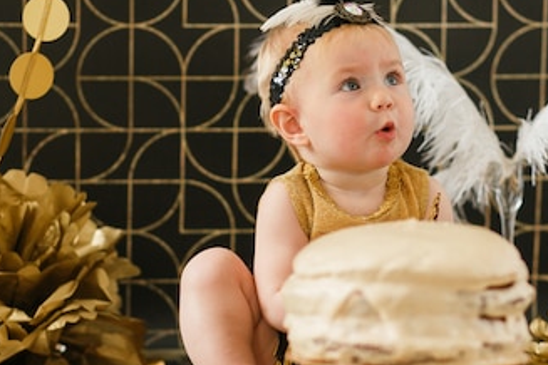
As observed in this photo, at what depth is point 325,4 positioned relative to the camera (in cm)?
165

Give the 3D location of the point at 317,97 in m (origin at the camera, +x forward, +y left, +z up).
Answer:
(1.62, -0.05, 0.09)

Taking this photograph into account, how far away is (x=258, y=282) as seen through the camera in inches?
64.4

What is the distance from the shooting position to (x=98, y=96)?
6.90 feet

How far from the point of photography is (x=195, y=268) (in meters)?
1.64

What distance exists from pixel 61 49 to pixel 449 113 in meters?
0.56

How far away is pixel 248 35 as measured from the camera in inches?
83.4

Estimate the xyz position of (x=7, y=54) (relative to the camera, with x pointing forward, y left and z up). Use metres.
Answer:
(2.07, 0.37, 0.18)

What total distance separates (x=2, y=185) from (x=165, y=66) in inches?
12.8

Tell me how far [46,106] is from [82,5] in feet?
0.49

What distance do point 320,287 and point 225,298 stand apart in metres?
0.36

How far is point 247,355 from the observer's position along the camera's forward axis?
162cm

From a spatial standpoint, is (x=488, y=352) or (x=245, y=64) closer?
(x=488, y=352)

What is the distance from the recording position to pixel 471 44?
2.17m

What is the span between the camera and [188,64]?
211 cm

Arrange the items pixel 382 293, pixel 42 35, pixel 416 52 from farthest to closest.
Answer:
1. pixel 416 52
2. pixel 42 35
3. pixel 382 293

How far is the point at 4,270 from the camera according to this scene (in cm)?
187

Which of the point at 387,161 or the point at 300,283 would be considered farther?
the point at 387,161

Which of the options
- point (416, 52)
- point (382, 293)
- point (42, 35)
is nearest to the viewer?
point (382, 293)

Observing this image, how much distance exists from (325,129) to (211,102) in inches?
21.0

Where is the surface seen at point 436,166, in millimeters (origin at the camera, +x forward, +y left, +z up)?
(2024, -220, 21)

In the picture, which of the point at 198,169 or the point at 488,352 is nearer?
the point at 488,352

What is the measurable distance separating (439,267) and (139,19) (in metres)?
0.97
